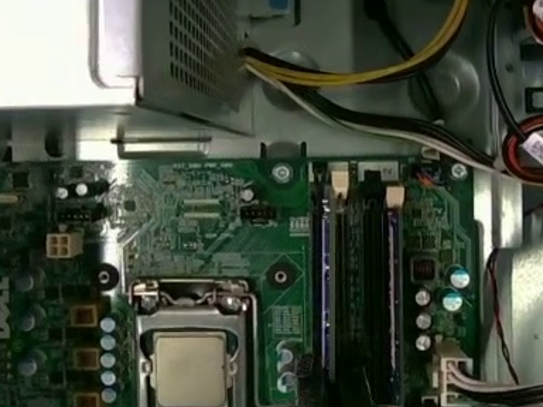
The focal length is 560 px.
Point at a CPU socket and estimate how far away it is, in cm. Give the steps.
Location: (198, 321)
Edges: (139, 357), (252, 351)
Span in pixels = √((252 - 139)² + (357 - 351)²) = 113 px
True span ≈ 4.7 cm
Depth = focal length × true span / span in pixels = 560 × 4.7 / 113 = 23.3 cm
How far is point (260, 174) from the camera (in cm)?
23.5
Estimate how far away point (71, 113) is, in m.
0.107
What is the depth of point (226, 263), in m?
0.235
